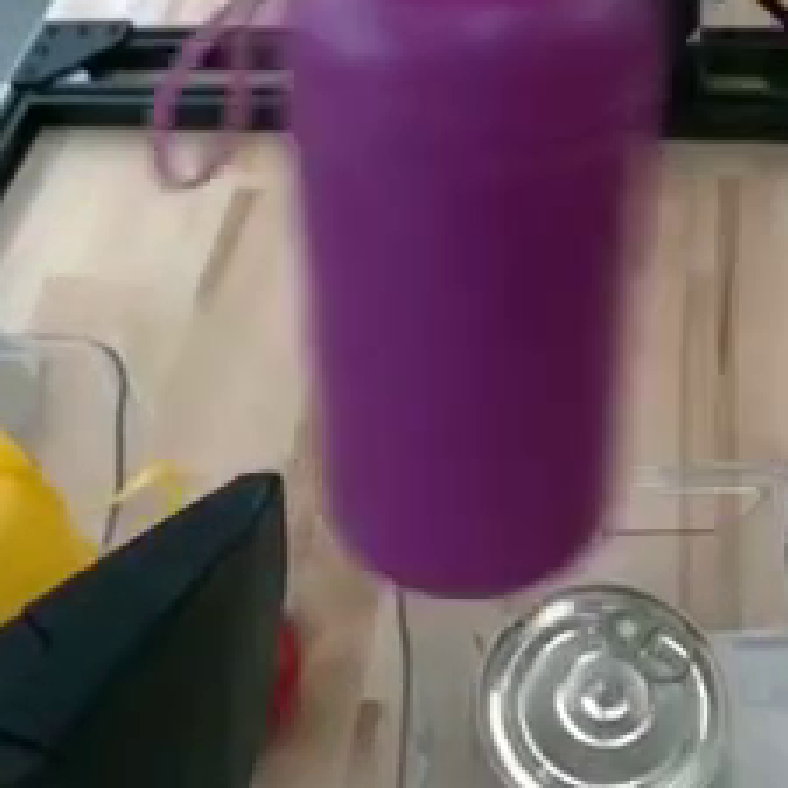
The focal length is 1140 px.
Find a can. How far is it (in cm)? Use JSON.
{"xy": [600, 709], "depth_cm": 38.3}
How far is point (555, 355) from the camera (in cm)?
21.8
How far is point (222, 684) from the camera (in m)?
0.083
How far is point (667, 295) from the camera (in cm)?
55.3
